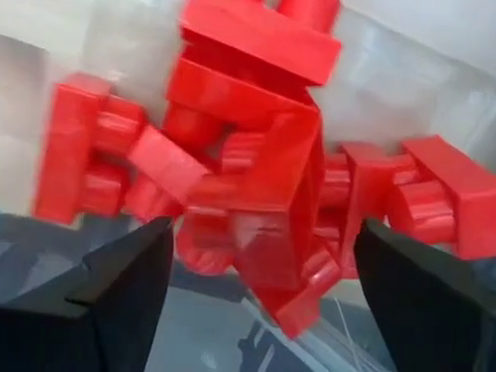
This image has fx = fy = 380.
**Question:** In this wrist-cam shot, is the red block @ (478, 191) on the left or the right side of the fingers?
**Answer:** Right.

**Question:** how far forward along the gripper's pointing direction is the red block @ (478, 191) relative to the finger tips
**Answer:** About 3.3 cm.

